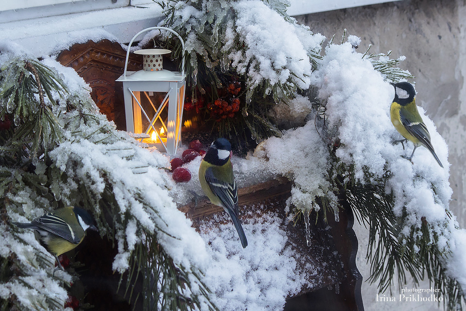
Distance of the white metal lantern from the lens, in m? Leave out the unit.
0.602
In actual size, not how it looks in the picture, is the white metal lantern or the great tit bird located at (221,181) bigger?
white metal lantern
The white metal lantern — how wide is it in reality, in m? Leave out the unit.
0.077
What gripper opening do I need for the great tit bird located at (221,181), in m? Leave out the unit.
0.041
